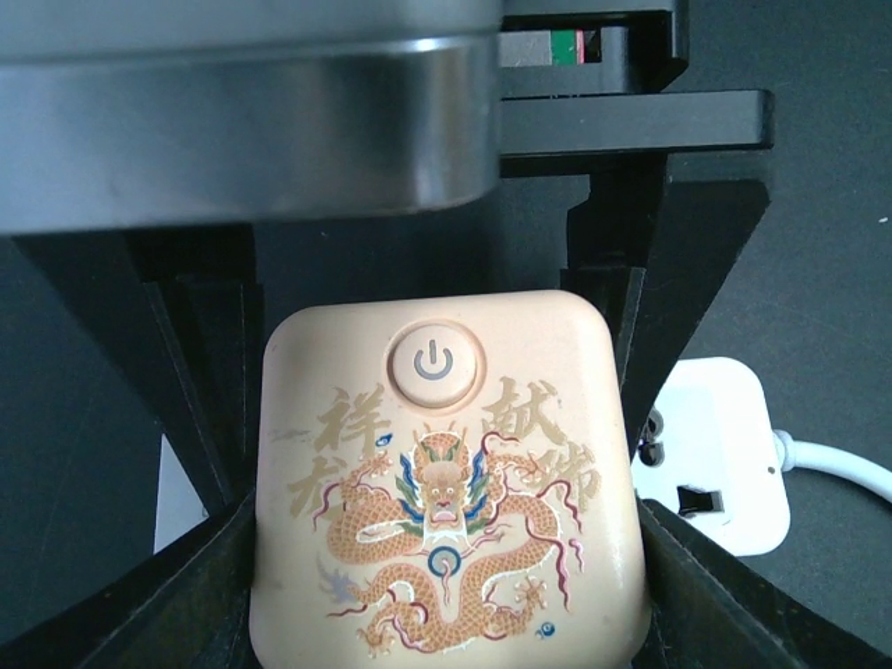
1. Suppose the picture is reflected across a vertical line. Would the power button seen at <435, 358> then sit to the left or right of the white power strip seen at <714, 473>?
right
2. Does moving the white power strip leftward, as the camera sees it, eat into the gap between it and the power button seen at <435, 358>?
yes
3. Measuring in pixels up from the bottom edge of the photo, is the white power strip at a greater height than the power button seen at <435, 358>?
no
4. Turn the image upside down: which of the power button seen at <435, 358> or the white power strip would now appear higher?
the white power strip
